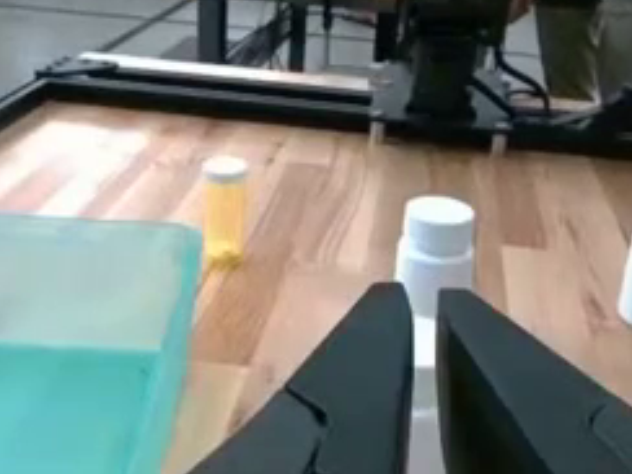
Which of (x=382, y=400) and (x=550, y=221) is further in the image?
(x=550, y=221)

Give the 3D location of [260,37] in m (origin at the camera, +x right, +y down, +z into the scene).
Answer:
(-0.146, -0.532, 2.219)

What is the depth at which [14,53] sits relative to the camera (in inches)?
153.01

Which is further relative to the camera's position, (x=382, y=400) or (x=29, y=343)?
(x=29, y=343)

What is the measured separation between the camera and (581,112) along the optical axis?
0.751 m

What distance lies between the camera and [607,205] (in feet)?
2.091

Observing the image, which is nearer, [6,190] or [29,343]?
[29,343]

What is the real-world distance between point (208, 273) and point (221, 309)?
0.140 feet

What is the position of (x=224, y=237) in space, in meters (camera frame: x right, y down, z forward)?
(-0.057, -0.001, 0.533)

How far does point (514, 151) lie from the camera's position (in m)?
0.736

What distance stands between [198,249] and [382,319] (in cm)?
32.0

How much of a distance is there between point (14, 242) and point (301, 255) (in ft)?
0.616

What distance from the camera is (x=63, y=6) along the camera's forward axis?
485.8 cm

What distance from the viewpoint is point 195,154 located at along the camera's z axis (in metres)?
0.693

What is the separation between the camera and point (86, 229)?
41.1cm

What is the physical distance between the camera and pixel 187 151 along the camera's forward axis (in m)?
0.693

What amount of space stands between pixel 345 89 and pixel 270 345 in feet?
1.388

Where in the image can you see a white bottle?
(431,242)
